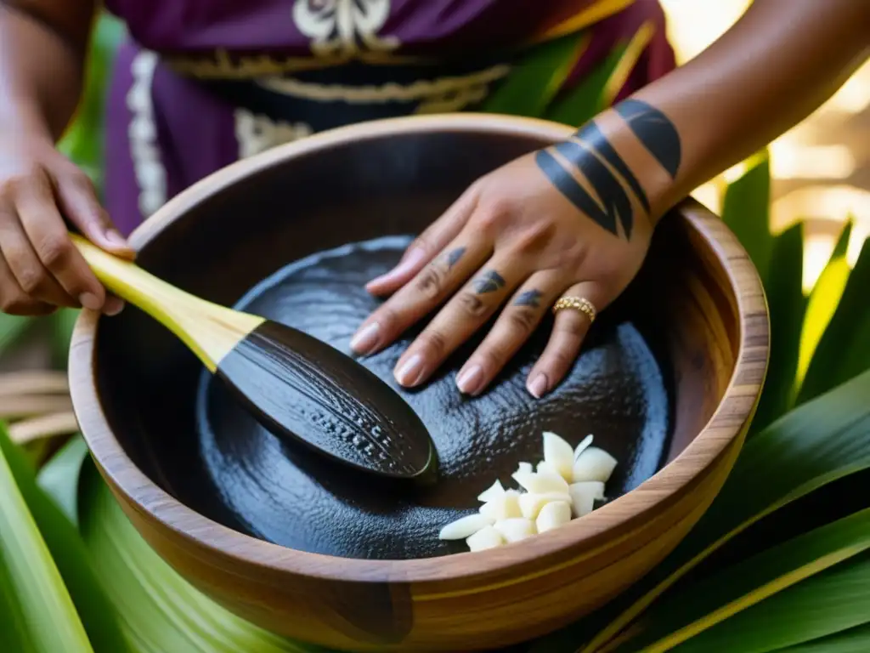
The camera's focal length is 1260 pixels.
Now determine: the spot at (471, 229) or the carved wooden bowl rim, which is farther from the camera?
spot at (471, 229)
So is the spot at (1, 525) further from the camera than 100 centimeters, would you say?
No
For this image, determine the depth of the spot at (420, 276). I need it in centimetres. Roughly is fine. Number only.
85
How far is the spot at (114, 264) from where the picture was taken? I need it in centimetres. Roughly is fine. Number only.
80
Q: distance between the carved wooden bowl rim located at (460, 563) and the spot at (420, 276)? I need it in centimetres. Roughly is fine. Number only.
28
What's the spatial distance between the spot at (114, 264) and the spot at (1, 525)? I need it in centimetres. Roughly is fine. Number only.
18
